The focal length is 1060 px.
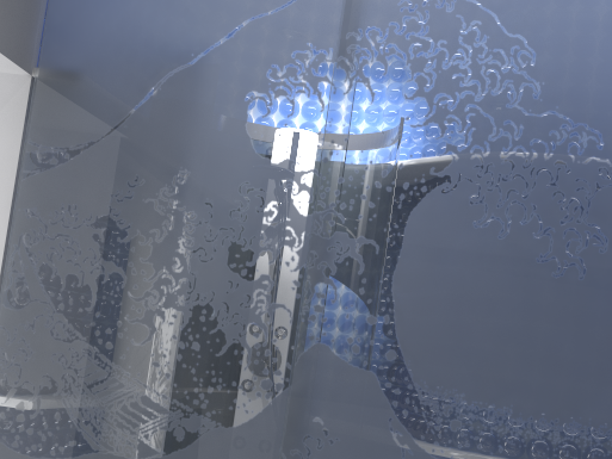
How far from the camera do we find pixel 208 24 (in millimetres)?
3686

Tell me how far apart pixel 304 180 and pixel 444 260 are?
54 cm

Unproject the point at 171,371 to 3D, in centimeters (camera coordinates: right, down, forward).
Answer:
(-44, 47, 354)

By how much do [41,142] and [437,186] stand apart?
136 cm

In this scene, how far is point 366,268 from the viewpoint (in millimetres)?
3457

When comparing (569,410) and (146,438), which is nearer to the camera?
(569,410)

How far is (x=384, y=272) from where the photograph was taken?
344 cm

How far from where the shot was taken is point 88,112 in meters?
3.71

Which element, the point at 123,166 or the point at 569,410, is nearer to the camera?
the point at 569,410

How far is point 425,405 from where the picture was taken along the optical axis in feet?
11.0

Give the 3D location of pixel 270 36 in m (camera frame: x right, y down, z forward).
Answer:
(-0.12, -0.65, 3.64)

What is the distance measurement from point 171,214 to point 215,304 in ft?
1.12

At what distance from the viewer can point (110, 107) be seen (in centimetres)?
370

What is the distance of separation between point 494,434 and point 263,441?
29.8 inches

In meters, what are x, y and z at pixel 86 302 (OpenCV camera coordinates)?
(-0.73, 0.25, 3.62)

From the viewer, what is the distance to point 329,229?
349cm

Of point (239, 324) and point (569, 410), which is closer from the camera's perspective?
point (569, 410)

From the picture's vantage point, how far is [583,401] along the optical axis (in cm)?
328

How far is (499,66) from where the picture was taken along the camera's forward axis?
3480 millimetres

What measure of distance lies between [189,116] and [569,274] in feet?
4.52

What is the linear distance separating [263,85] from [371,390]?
3.57 ft
